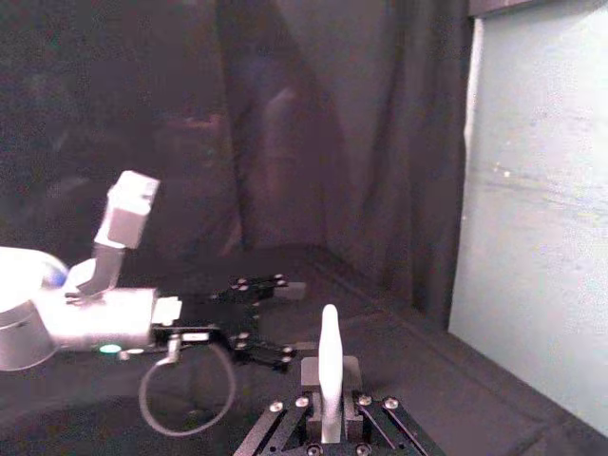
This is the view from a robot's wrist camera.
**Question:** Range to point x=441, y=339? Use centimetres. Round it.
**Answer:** About 52 cm from the camera.

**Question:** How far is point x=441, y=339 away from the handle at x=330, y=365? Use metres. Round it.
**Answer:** About 0.43 m apart.

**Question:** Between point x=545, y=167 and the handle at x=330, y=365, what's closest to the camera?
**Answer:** The handle at x=330, y=365 is closer.

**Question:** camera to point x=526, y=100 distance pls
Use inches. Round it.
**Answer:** 27 in, roughly.

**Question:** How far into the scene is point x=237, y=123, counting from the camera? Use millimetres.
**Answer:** It's 762 mm away.

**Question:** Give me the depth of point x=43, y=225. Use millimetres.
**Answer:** 714 mm or so.

